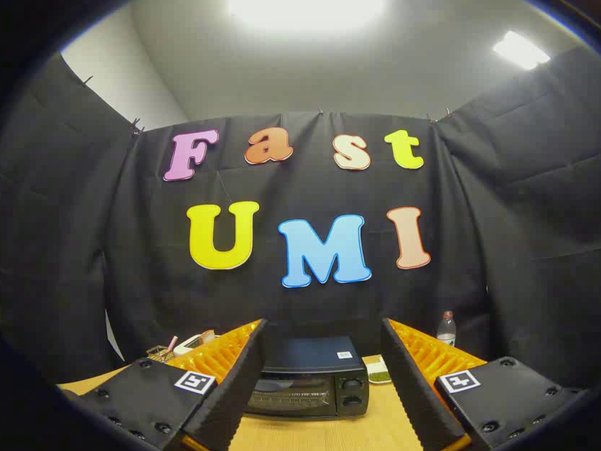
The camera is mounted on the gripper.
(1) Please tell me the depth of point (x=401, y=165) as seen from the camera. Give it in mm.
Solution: roughly 1076 millimeters
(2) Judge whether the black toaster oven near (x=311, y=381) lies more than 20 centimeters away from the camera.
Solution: yes
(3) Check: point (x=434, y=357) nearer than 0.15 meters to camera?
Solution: yes
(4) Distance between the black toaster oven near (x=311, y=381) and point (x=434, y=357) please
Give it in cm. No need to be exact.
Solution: roughly 38 centimeters
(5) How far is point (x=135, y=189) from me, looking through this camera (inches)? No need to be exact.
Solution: roughly 40 inches
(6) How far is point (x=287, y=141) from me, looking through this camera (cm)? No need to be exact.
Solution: roughly 114 centimeters
